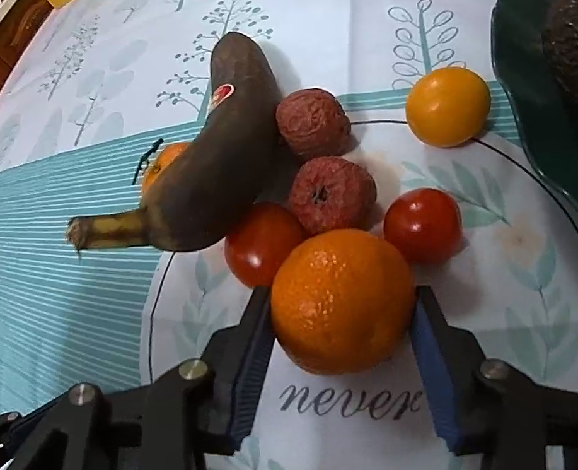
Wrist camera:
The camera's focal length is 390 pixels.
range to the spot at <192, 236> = 124mm
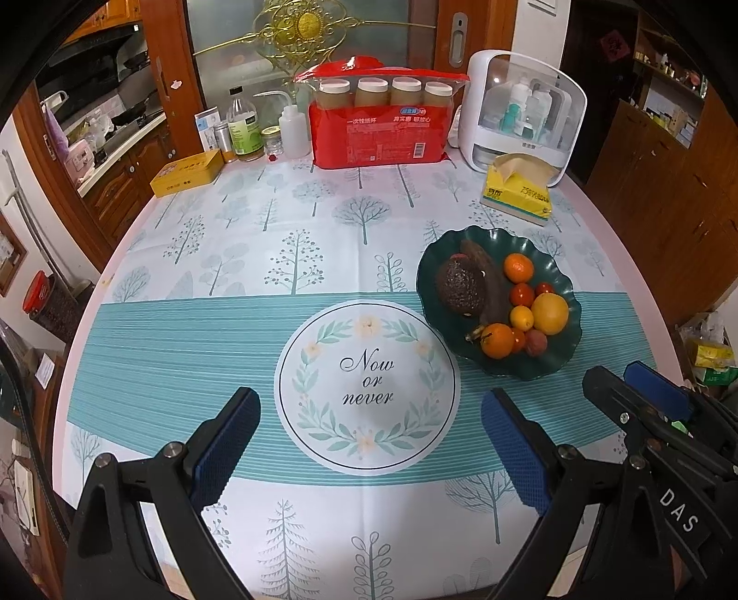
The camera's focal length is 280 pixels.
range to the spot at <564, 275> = 347mm
